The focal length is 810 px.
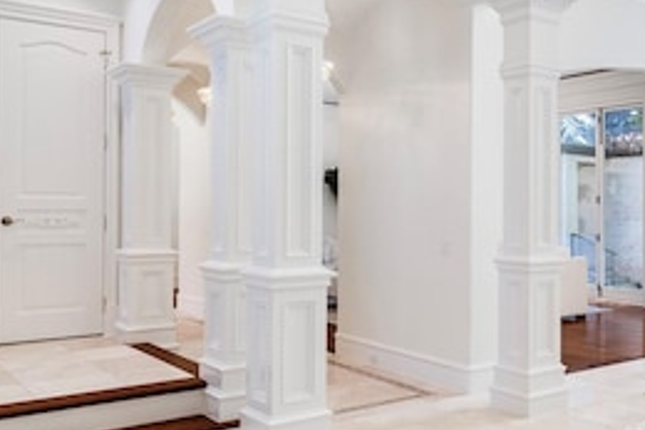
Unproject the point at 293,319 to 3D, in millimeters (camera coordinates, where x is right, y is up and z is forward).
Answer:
(-119, -517, 4227)

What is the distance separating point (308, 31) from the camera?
4.17m

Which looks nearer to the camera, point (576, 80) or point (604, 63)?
point (604, 63)

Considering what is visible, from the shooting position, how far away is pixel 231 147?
484 centimetres

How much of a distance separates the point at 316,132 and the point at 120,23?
10.4 feet

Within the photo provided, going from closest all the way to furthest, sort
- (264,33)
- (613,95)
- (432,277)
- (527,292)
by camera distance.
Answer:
(264,33), (527,292), (432,277), (613,95)

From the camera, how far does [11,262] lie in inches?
260

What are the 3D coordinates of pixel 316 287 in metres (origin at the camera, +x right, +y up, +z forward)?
(-0.01, -0.36, 4.24)

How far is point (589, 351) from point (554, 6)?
11.6 ft

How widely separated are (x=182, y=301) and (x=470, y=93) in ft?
16.1

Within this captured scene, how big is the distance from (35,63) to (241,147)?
2554mm

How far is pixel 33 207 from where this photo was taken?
665cm

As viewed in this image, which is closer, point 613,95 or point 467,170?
point 467,170

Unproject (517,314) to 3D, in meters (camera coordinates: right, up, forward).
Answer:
(1.26, -0.64, 5.14)

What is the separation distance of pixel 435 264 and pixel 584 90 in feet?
20.6

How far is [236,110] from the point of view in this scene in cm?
479

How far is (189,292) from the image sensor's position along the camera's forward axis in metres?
9.44

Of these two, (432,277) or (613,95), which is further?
(613,95)

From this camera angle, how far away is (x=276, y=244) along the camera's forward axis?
415 centimetres

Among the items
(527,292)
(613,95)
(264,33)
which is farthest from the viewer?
(613,95)

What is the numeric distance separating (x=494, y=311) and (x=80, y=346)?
302 cm

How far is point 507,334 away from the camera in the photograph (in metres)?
5.21

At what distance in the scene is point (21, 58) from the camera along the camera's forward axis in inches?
258
